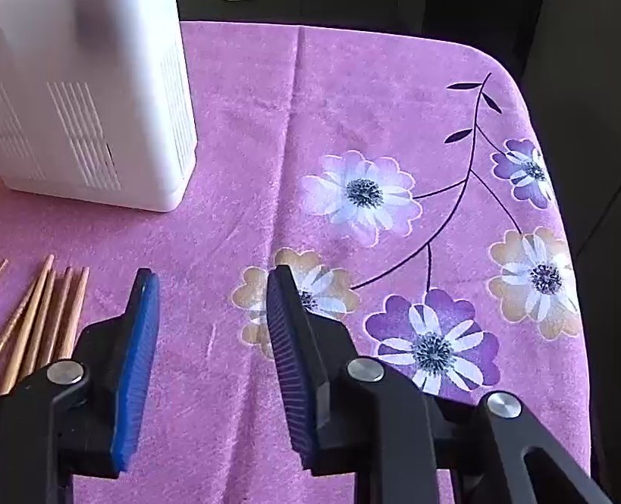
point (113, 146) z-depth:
218 mm
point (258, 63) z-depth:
363 mm
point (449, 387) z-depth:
213 mm
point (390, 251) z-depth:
258 mm
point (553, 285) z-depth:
246 mm
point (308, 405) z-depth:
81 mm
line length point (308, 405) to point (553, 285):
218 mm
